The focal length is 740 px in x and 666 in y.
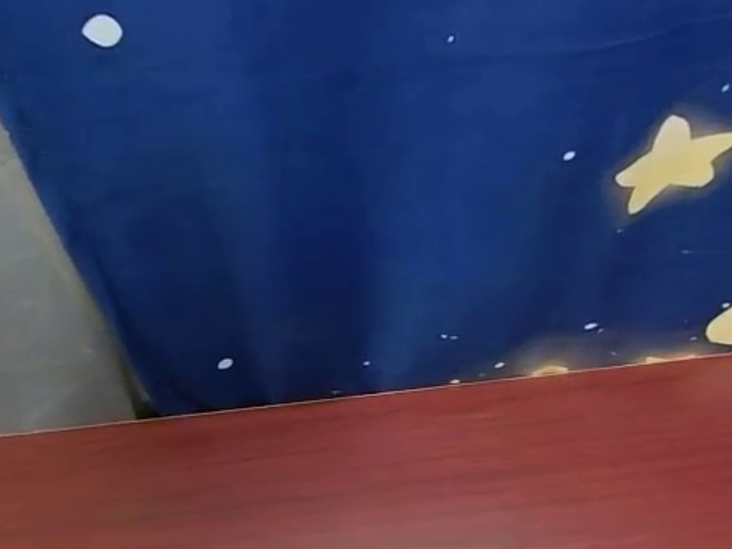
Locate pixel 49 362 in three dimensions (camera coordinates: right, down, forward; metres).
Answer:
(-0.226, 0.069, 0.508)

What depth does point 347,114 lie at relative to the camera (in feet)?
1.37

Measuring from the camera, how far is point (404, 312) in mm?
532

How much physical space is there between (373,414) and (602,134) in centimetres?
27.3

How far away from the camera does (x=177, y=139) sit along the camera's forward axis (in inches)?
16.14

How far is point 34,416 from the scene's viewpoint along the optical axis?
551 millimetres

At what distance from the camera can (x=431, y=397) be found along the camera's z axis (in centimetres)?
58.7

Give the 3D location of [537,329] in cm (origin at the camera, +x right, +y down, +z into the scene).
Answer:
(12.9, 4.8, 57.2)

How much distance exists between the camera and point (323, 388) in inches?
23.15

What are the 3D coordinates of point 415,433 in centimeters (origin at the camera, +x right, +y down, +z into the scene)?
(3.8, 13.3, 54.8)

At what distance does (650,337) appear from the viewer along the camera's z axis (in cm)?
60.3

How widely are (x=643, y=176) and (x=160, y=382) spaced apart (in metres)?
0.37

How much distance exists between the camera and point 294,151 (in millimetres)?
426

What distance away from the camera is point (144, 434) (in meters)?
0.56
